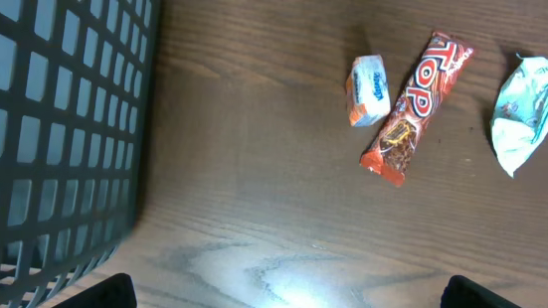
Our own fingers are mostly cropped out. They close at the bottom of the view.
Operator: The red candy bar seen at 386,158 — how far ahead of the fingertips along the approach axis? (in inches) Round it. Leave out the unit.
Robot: 10
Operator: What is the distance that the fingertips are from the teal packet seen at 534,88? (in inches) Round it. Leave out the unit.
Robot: 14
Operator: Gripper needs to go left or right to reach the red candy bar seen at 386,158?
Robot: right
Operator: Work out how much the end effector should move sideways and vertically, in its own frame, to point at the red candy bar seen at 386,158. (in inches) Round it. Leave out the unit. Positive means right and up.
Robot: [4, -2]
